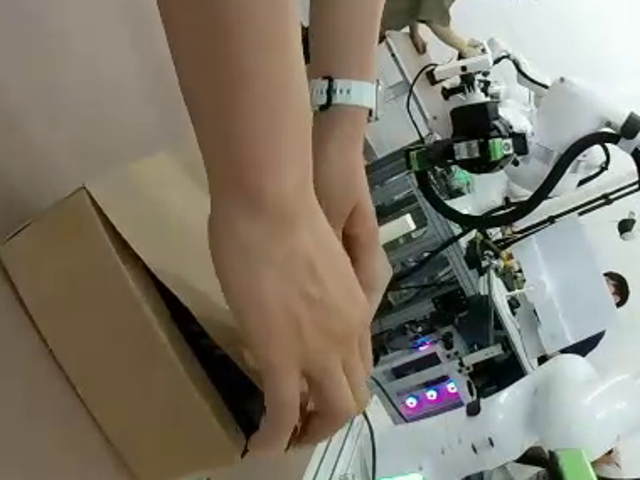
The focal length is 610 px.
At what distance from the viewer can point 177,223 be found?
0.383 m

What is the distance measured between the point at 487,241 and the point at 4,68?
2.543 meters

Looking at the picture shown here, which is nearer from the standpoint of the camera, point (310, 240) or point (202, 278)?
point (310, 240)

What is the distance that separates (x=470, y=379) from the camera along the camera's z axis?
2.675 m

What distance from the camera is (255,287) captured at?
302 millimetres

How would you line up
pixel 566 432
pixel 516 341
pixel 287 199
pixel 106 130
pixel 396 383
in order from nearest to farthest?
1. pixel 287 199
2. pixel 106 130
3. pixel 566 432
4. pixel 516 341
5. pixel 396 383

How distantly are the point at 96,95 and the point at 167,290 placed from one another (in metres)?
0.241

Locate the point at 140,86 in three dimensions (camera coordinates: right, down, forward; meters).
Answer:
(-0.174, -0.150, 0.564)

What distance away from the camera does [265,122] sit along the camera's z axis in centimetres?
28.7

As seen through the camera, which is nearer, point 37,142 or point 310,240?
point 310,240

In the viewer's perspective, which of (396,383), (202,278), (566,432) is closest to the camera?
(202,278)

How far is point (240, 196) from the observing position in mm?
294

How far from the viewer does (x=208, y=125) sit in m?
0.289

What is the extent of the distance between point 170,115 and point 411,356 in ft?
7.455

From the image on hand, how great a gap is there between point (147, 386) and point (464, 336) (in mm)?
2471

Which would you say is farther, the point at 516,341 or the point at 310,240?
the point at 516,341

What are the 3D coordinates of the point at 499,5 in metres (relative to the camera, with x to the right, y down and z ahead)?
(1.105, -1.515, 3.587)

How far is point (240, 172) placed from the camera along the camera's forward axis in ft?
0.953

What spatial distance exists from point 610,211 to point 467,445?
7.928 ft

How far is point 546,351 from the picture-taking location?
7.841 ft

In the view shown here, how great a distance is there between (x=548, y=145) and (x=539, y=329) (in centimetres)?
185.1

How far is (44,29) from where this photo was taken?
0.458 meters

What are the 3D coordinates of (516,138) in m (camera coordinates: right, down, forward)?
(0.248, -0.133, 0.748)
